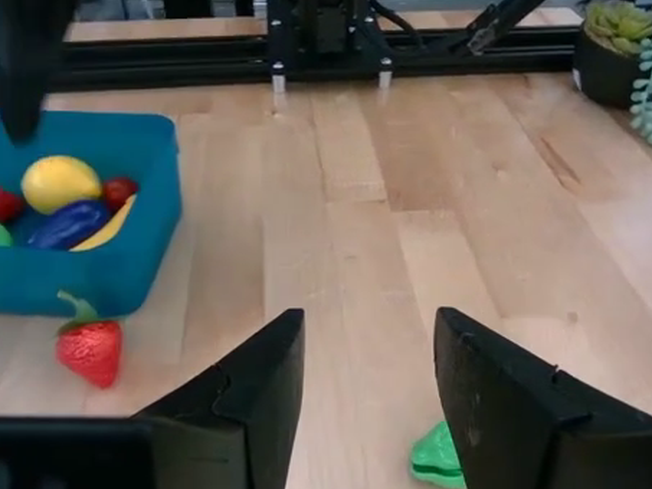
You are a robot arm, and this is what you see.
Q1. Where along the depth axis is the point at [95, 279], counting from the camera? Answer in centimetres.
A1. It's about 24.4 cm away.

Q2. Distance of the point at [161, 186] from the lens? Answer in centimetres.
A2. Depth: 28.2 cm.

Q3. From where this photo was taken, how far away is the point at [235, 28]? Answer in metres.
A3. The depth is 0.543 m.

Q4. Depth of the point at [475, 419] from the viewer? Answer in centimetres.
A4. The depth is 8.1 cm.

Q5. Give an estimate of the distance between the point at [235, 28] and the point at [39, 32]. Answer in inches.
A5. About 15.5 in, straight-line.

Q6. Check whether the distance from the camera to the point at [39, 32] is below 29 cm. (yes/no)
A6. yes

